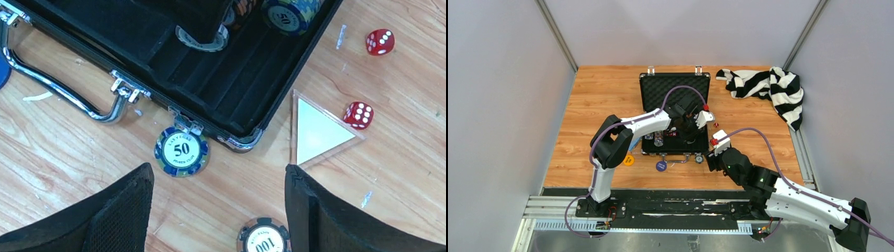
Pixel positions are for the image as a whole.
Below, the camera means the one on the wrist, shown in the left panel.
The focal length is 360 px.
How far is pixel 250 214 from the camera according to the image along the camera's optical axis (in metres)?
0.267

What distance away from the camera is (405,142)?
29.3cm

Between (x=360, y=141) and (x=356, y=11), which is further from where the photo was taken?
(x=356, y=11)

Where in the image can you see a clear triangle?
(321, 132)

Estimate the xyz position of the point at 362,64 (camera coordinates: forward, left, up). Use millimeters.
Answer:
(308, -122, 54)

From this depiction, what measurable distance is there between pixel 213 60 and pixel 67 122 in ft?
0.399

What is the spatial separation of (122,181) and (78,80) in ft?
0.604

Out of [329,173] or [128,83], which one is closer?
[128,83]

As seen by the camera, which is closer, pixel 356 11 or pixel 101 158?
pixel 101 158

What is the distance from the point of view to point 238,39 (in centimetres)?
28.6

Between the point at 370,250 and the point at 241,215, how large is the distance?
0.211 meters

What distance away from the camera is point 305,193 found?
4.27 inches

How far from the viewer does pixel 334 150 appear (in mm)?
282

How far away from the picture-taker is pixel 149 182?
14.0 cm

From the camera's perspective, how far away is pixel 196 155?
26.8cm

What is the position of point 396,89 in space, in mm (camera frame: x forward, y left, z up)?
(305, -152, 32)

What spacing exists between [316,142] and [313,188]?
0.172m

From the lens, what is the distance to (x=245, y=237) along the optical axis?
25.6cm
